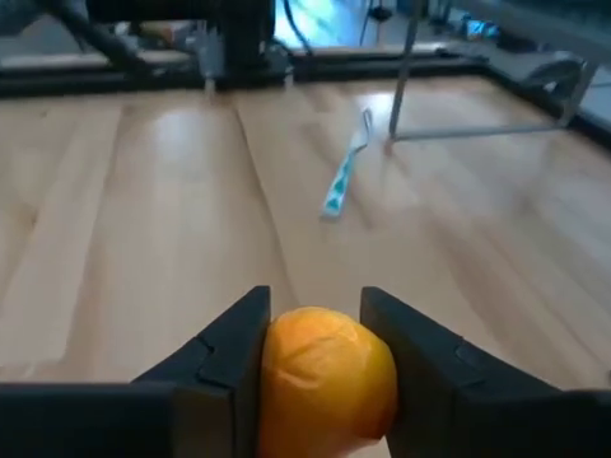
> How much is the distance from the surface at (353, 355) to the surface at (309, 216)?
26.6 cm
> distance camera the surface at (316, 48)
66.7 cm
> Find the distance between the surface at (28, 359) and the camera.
22.1 cm
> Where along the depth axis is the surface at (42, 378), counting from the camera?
21.3 cm
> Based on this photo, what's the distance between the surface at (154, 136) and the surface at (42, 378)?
28.8 cm
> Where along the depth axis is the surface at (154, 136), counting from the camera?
43.7 cm
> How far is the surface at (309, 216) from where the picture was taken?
34.1 cm
